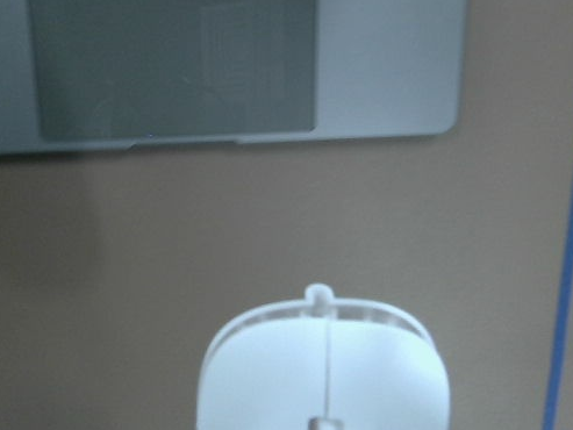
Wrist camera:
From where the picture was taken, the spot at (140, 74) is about 256 mm away.
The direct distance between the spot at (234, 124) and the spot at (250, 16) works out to 53 mm.
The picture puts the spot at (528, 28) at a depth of 319 mm.
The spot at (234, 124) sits 275 mm from the camera.
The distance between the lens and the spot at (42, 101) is 248 mm.
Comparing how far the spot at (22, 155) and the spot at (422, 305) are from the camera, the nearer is the spot at (22, 155).
